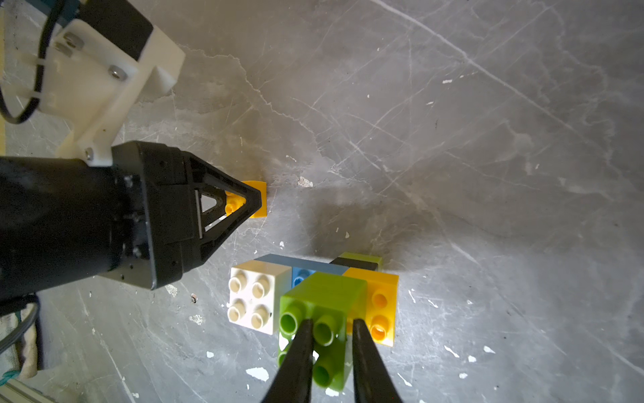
### Distance from the jaw tips to the yellow brick near [381, 303] along the approach axis?
Close to 1.7 centimetres.

### Can you tell me the distance from the gripper's fingers to the white brick near [256, 300]?
The white brick near [256, 300] is 5.0 centimetres away.

